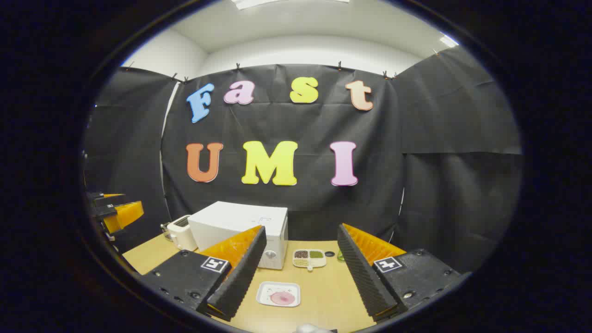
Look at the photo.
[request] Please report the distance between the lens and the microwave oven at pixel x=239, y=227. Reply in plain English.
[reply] The microwave oven at pixel x=239, y=227 sits 487 mm from the camera.
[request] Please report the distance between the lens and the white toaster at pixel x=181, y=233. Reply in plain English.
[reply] The white toaster at pixel x=181, y=233 sits 427 mm from the camera.
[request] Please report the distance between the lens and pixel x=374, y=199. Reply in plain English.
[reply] Pixel x=374, y=199 sits 871 mm from the camera.
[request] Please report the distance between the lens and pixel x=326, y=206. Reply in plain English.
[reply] Pixel x=326, y=206 sits 897 mm from the camera.
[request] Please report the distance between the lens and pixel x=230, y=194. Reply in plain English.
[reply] Pixel x=230, y=194 sits 902 mm from the camera.
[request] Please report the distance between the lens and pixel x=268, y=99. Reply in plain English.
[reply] Pixel x=268, y=99 sits 873 mm from the camera.
